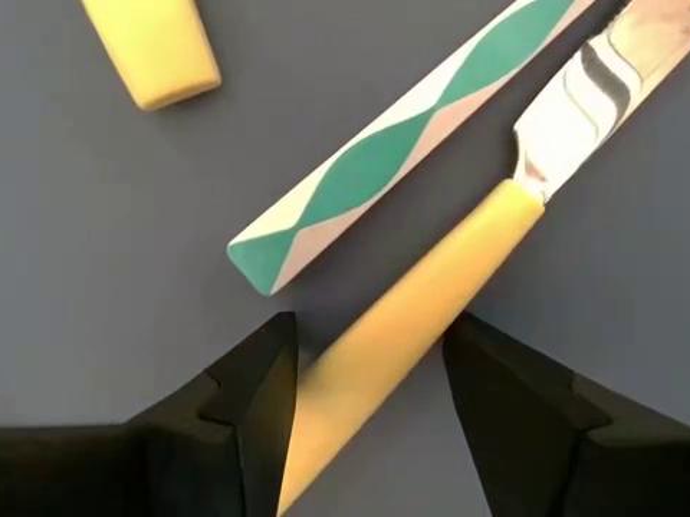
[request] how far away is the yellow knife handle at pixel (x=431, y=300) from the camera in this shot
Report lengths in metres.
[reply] about 0.09m
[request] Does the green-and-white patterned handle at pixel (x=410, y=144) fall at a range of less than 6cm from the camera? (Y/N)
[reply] N
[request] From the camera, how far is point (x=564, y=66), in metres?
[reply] about 0.09m
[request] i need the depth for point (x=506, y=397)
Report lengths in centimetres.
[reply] about 8cm
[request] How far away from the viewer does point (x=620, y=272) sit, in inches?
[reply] about 4in
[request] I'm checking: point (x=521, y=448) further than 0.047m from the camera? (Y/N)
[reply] Y
